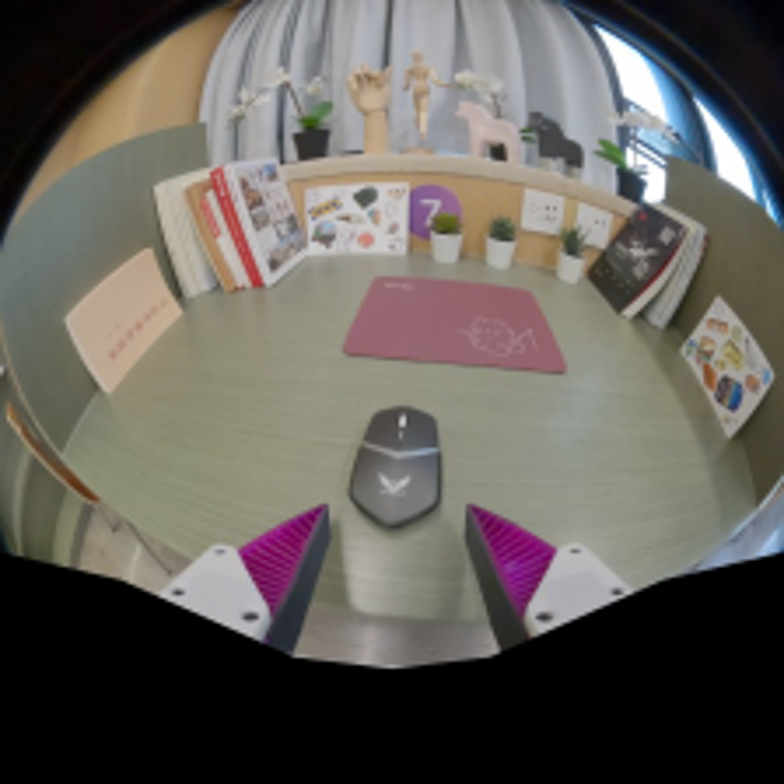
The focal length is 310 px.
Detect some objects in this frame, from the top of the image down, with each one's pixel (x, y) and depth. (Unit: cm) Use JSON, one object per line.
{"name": "book", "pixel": [257, 204], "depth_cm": 42.1}
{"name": "white power outlet", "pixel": [540, 211], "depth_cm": 47.4}
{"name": "sticker sheet", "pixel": [341, 218], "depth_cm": 54.4}
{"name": "white power outlet", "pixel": [596, 222], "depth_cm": 45.2}
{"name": "book", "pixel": [208, 222], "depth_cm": 40.0}
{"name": "small potted succulent", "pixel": [446, 229], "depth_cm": 50.5}
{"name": "small potted succulent", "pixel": [502, 232], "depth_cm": 48.9}
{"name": "small potted succulent", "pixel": [572, 239], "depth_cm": 46.0}
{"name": "book", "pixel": [194, 274], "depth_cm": 47.7}
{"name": "pink card", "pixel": [400, 316], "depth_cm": 39.5}
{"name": "black computer mouse", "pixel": [397, 470], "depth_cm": 20.2}

